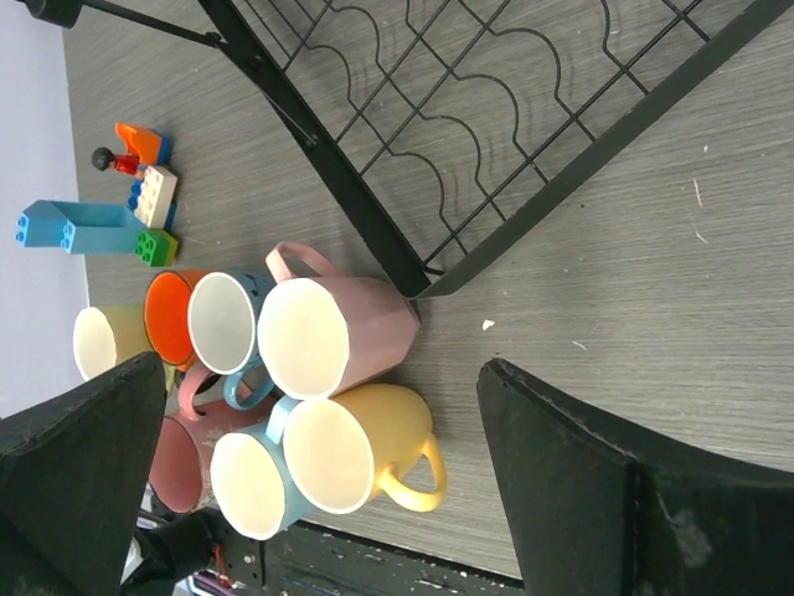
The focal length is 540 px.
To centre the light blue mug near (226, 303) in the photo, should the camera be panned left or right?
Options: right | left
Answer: left
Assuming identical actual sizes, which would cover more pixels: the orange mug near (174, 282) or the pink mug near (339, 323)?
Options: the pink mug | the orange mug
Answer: the pink mug
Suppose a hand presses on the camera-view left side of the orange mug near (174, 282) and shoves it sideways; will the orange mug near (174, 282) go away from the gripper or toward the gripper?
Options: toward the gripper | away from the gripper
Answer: toward the gripper
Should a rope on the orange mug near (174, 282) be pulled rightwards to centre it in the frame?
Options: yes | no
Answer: yes
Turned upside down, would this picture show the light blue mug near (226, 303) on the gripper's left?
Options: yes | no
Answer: no
